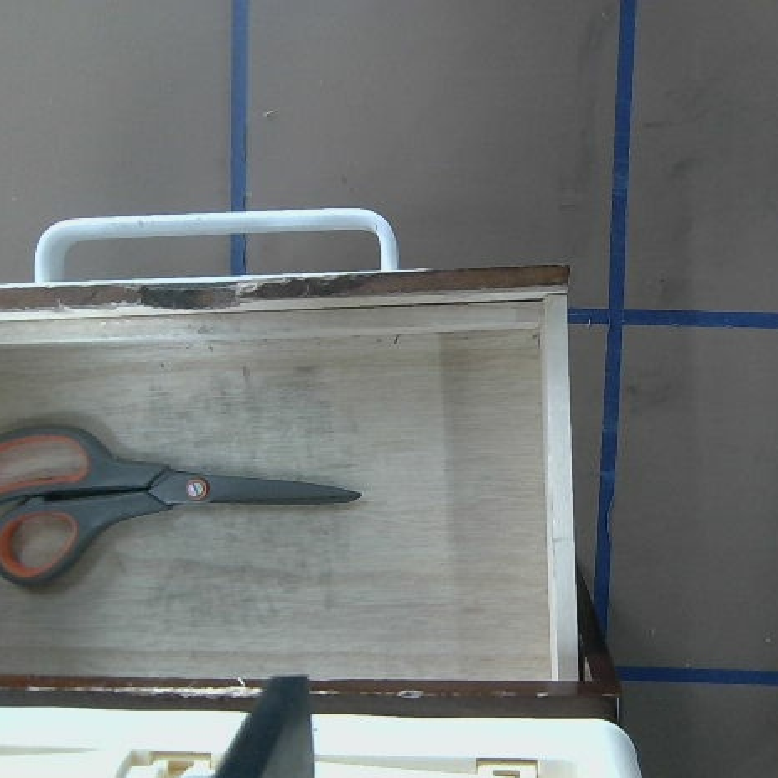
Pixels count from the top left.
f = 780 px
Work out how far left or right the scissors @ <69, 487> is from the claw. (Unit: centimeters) Left: 21.7 cm
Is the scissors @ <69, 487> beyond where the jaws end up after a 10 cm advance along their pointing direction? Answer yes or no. Yes
